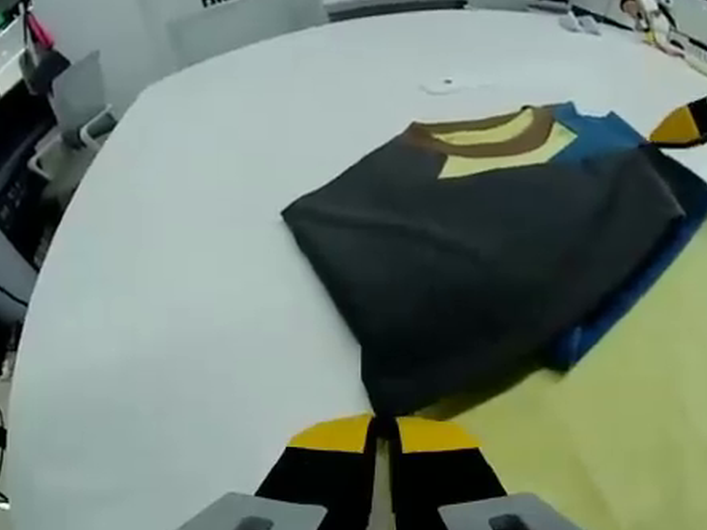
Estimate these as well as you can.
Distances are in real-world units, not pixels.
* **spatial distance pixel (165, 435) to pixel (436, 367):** 13.2 centimeters
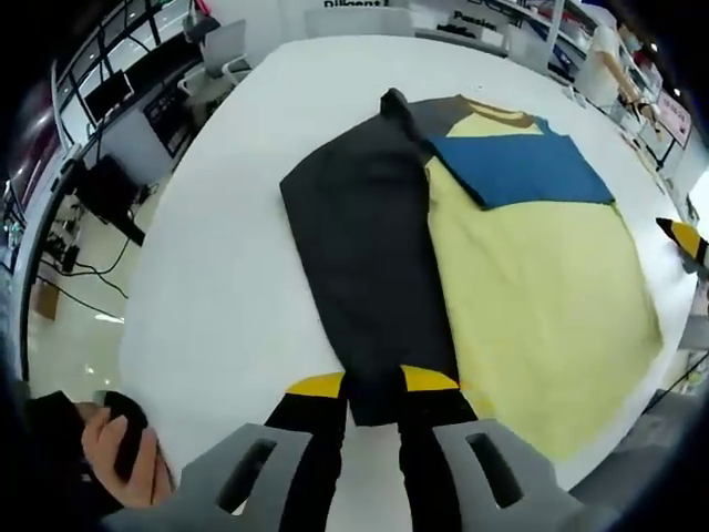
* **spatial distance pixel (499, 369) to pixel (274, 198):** 20.9 centimeters
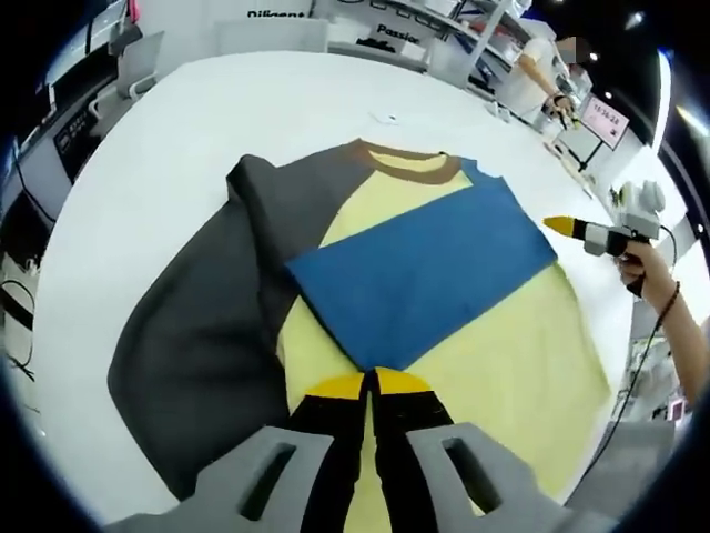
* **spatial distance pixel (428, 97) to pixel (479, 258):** 52.1 centimeters
